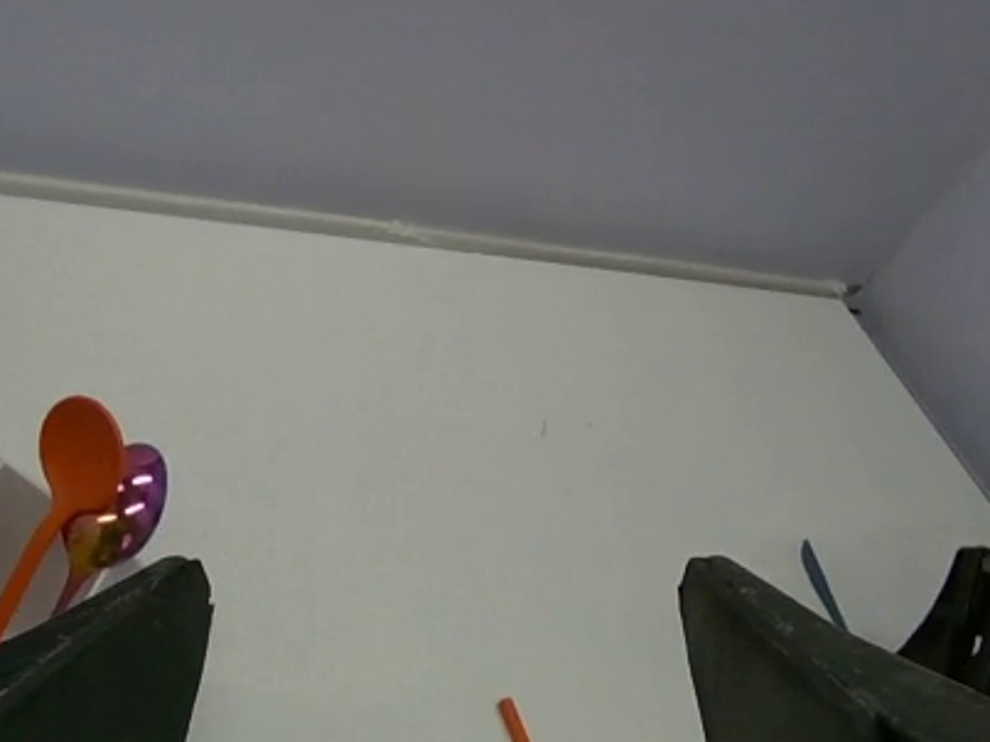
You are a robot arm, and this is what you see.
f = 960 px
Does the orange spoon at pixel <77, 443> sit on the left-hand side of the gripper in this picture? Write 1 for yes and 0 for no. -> 1
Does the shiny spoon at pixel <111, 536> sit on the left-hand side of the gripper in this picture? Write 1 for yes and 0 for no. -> 1
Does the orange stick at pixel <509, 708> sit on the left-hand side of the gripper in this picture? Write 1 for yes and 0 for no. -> 0
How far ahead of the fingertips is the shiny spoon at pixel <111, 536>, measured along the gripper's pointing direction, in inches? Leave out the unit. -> 5.1
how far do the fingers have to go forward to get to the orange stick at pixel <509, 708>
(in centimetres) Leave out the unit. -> 13.9
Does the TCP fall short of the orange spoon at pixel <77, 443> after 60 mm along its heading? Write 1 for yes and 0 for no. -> 1
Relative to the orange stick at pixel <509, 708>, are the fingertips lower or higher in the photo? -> higher
